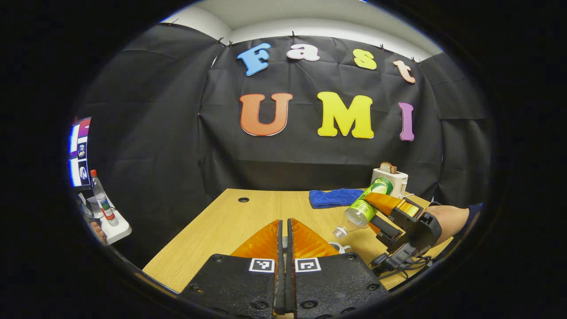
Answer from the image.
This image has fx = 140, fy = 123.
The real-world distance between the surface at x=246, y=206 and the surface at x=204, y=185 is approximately 17 inches.
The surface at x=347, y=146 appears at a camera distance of 28 inches.
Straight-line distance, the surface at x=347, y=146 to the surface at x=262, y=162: 19 inches.
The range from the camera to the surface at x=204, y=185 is 31 inches.
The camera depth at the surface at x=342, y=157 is 28 inches.
